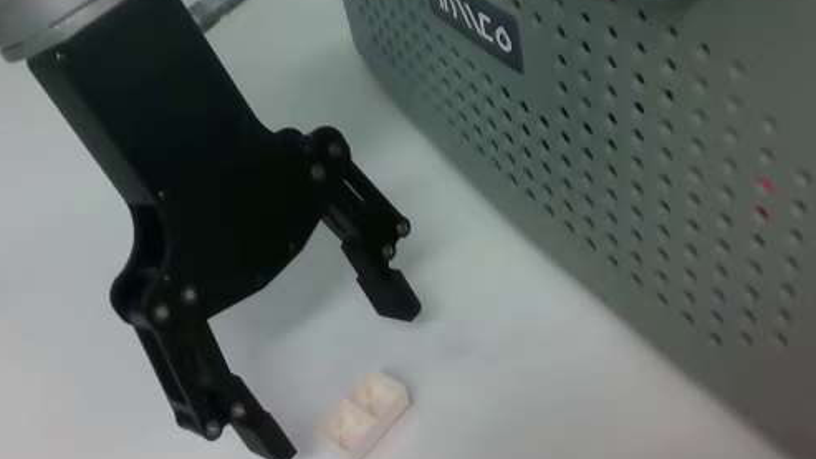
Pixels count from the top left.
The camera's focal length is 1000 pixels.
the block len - 3.0 centimetres.
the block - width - 1.8 centimetres.
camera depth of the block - 34.2 centimetres.
